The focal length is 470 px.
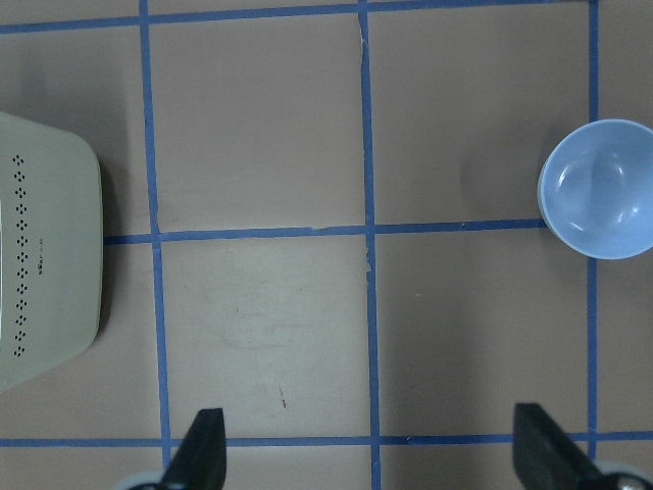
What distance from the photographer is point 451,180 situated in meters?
0.515

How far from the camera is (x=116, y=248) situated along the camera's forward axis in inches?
21.03

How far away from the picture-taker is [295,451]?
1.771 ft

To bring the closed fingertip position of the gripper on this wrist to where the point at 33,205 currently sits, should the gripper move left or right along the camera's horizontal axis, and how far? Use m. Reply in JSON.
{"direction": "left", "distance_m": 0.267}

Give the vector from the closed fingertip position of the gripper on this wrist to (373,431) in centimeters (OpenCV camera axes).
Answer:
(3.8, 15.1, 37.5)

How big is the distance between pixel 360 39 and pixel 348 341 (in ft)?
1.084

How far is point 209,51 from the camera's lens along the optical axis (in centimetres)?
51.7

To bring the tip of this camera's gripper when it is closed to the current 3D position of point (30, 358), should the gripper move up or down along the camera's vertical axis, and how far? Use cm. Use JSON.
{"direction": "down", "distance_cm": 4.0}

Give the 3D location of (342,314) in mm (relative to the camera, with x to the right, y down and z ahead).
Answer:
(15, 76, 529)

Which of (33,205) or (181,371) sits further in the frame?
(181,371)

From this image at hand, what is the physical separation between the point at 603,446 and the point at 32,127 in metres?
0.673

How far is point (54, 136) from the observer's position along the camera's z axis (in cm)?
45.7

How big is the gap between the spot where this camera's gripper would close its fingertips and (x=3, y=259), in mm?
345

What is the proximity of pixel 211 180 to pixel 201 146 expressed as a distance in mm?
39

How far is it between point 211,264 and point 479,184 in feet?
1.011

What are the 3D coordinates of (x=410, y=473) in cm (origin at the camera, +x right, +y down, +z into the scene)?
(9.2, 25.6, 53.6)

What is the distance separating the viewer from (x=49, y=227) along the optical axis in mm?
427

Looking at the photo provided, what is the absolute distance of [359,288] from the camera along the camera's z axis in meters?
0.526

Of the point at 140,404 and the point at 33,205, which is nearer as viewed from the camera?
the point at 33,205

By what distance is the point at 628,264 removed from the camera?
0.515m

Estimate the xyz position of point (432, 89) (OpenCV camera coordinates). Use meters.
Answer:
(0.111, -0.170, 0.510)

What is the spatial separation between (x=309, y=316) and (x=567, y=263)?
11.38 inches

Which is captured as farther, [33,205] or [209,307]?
[209,307]

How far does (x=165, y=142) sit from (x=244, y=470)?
0.382m

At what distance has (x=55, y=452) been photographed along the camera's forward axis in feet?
1.811
